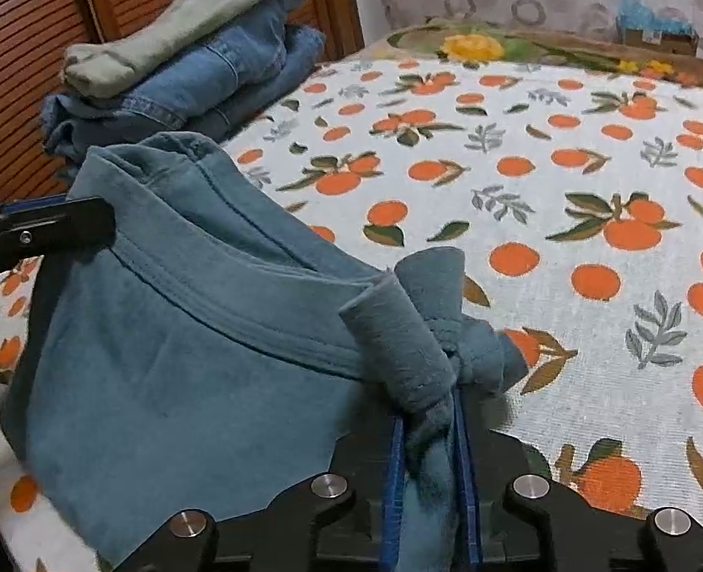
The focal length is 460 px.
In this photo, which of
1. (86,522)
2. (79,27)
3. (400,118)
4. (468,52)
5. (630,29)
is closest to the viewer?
(86,522)

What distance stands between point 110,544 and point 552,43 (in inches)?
57.11

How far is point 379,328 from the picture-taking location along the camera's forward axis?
10.6cm

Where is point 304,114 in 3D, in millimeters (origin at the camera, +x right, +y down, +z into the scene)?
(-40, -134, 351)

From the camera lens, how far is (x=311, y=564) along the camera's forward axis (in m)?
0.061

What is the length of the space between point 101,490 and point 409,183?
209mm

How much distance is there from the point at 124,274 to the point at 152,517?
0.295ft

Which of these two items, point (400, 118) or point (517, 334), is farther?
point (400, 118)

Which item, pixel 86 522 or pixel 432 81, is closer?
pixel 86 522

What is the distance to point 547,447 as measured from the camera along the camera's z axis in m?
0.128

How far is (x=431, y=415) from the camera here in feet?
0.342

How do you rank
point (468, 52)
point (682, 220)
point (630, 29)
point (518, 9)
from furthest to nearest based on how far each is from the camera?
point (518, 9), point (630, 29), point (468, 52), point (682, 220)

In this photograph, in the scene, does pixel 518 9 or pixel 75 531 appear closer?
pixel 75 531

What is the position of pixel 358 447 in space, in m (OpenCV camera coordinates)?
(0.001, 0.034, 0.094)

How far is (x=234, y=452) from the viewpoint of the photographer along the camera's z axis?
0.146 m

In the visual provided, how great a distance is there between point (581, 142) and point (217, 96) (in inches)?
10.20

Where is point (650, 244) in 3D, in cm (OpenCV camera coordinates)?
(13.1, -1.9, 17.5)

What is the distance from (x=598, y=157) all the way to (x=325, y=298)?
7.11 inches

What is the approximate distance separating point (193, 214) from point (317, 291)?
74 millimetres

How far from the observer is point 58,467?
14.7 cm

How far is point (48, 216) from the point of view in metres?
0.144

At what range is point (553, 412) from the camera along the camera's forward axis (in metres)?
0.136

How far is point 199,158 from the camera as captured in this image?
0.197m
